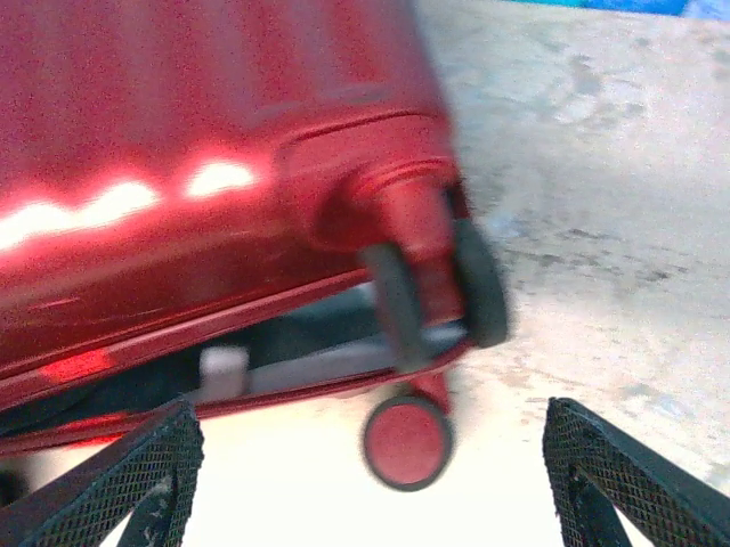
To be at the red-hubbed wheel, must the luggage go farther from the camera or closer to it?
=> Farther
Locate the red-hubbed wheel first; is the luggage on its left or right side in the image?
=> Left
Would the robot find the red-hubbed wheel too wide for its fingers, which open to 110 mm? True or false?
=> False
